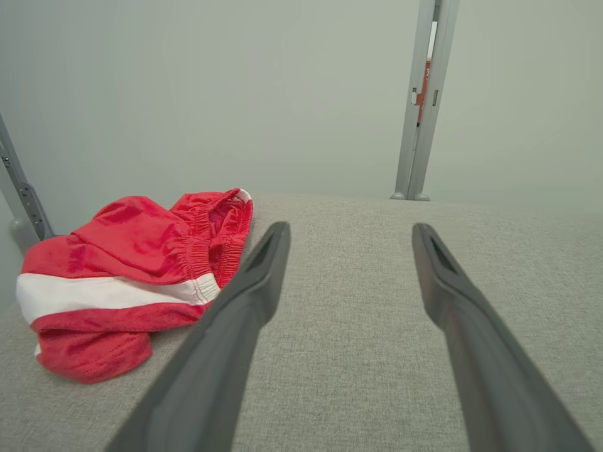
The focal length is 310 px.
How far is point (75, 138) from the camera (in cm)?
73.2
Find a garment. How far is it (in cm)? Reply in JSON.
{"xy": [122, 280], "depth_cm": 23.5}
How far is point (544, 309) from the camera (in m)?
0.270
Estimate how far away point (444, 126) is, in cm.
73.3
